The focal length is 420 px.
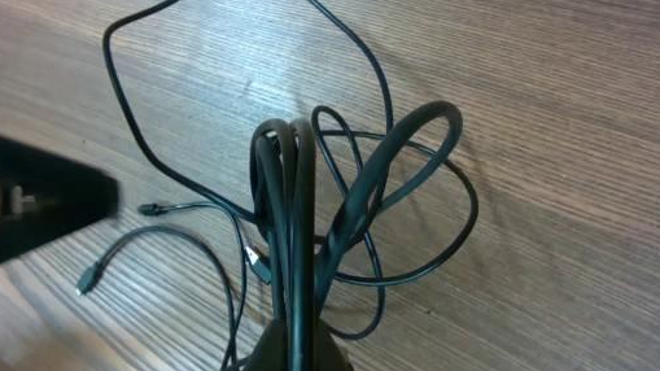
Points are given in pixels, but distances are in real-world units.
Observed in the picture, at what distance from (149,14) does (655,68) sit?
0.351 meters

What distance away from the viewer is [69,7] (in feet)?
1.245

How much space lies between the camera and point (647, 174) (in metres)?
0.227

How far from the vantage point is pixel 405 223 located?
268 mm

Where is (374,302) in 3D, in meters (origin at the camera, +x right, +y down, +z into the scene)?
(0.028, 0.075, 0.273)

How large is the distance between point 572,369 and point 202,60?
31.7 cm

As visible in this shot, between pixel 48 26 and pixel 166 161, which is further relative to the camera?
pixel 48 26

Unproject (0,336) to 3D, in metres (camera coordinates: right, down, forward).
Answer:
(-0.335, 0.154, 0.399)

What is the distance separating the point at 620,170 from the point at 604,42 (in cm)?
7.0

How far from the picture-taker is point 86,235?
1.189ft

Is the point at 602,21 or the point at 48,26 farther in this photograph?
the point at 48,26

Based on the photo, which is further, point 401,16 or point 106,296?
point 106,296

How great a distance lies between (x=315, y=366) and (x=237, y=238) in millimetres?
247

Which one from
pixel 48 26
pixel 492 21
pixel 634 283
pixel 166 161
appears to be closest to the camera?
pixel 634 283

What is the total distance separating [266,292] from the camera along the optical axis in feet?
0.980

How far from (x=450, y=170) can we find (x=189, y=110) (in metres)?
0.202

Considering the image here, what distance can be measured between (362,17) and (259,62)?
0.263 feet

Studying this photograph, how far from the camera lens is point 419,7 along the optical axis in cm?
26.9

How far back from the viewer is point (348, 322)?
0.913 feet

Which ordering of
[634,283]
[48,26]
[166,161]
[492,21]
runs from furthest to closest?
[48,26]
[166,161]
[492,21]
[634,283]

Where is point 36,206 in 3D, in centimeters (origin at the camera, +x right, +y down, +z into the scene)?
(-8.5, 0.6, 11.6)

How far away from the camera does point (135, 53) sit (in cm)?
34.9

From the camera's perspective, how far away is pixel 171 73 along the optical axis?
33.4 cm
